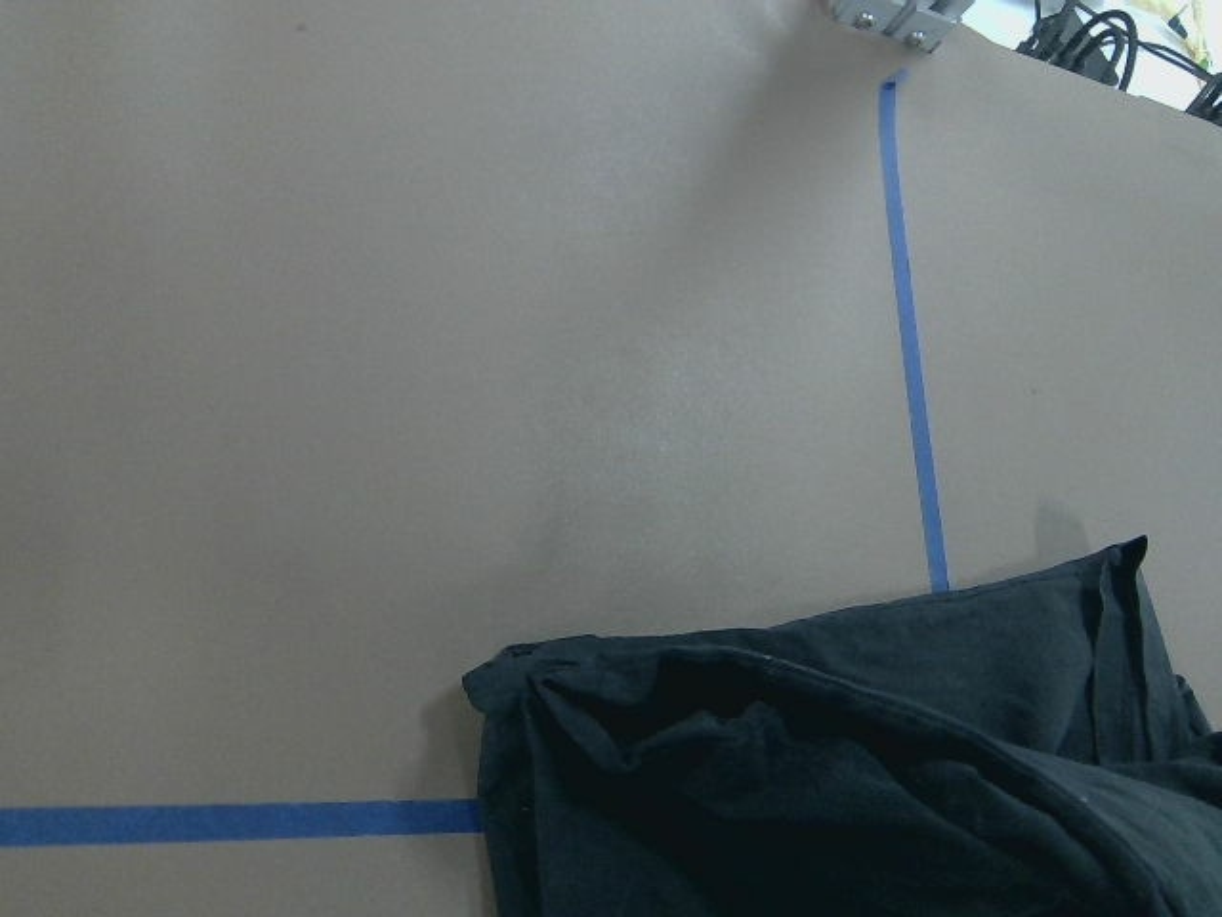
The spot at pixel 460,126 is 0.0 cm above the table.
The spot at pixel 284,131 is 0.0 cm above the table.
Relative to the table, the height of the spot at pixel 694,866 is 1.8 cm.
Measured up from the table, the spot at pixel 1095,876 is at 9.4 cm.
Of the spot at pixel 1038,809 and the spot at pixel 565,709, the spot at pixel 565,709 is lower.
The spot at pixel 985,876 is 8.0 cm above the table.
